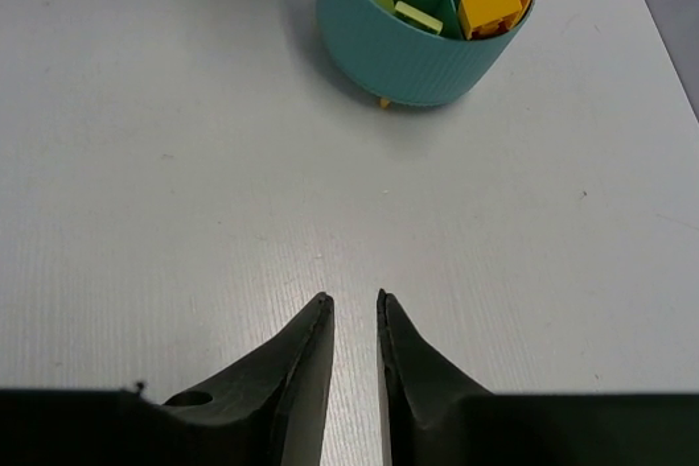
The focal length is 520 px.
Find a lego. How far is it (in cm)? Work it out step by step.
Location: (404, 9)
Edges: (395, 7), (440, 30)
Span in pixels = √((440 − 395)² + (30 − 7)²) = 51 px
Physical span ≈ 3.1 cm
Distance = focal length × physical span ÷ span in pixels = 520 × 3.1 ÷ 51 = 31.6 cm
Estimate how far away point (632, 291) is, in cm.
41.7
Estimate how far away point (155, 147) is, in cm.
34.6
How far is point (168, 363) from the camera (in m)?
0.303
